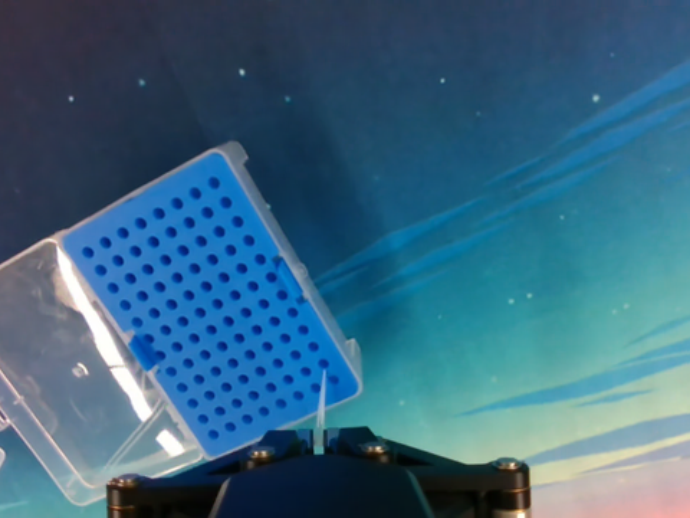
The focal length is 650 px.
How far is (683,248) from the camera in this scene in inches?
11.59

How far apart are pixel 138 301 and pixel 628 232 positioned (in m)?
0.217

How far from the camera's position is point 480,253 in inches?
11.77

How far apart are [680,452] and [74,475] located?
31.2 centimetres

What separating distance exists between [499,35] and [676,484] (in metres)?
0.238

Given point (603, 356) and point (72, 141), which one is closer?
point (72, 141)

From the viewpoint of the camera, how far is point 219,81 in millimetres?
280

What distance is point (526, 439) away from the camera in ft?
1.075

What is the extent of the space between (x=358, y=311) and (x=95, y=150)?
0.142m

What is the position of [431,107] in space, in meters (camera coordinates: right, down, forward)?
(0.037, -0.065, 0.280)

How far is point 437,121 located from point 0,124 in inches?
7.66

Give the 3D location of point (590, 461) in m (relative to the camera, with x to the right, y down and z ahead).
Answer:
(0.123, 0.101, 0.330)

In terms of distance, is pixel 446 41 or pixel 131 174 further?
pixel 131 174

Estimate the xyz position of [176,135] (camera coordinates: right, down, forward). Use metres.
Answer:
(-0.075, -0.055, 0.288)

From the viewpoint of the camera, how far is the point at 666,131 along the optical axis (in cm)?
27.9

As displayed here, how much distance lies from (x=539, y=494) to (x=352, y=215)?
176mm

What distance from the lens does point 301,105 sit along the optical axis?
0.282 m

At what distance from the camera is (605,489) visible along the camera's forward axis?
33.5 centimetres

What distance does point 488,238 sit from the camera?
0.296 m

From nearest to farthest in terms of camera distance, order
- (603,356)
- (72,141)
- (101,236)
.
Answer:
(101,236), (72,141), (603,356)

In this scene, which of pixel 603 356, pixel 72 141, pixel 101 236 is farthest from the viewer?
pixel 603 356

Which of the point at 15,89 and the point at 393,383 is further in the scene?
the point at 393,383

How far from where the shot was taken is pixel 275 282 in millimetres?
269
